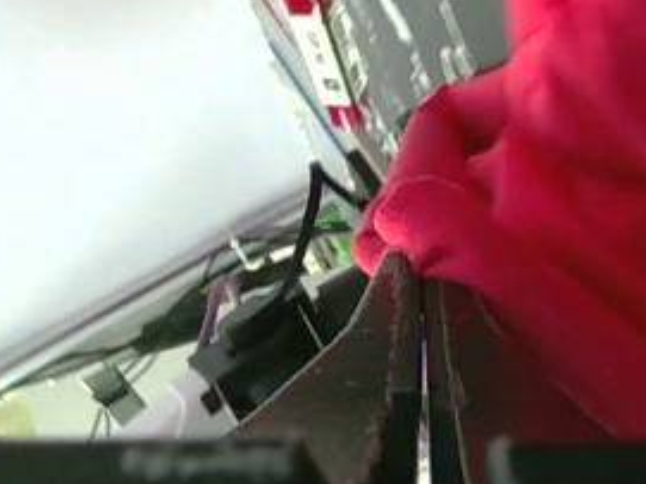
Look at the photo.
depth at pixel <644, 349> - 12.3 cm
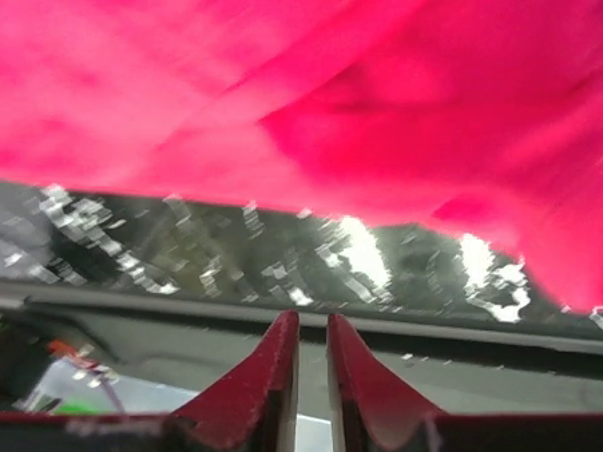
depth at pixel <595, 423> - 3.2 cm
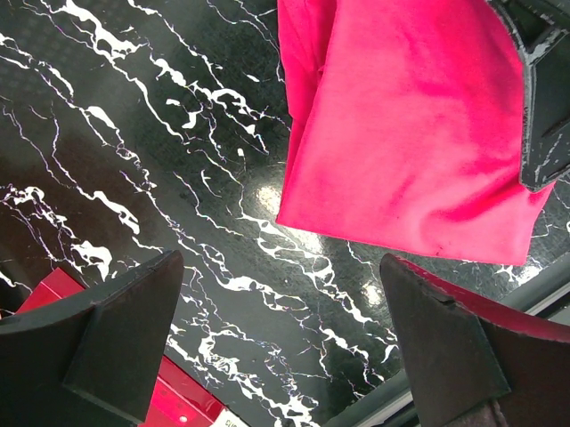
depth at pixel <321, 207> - 26.6 cm
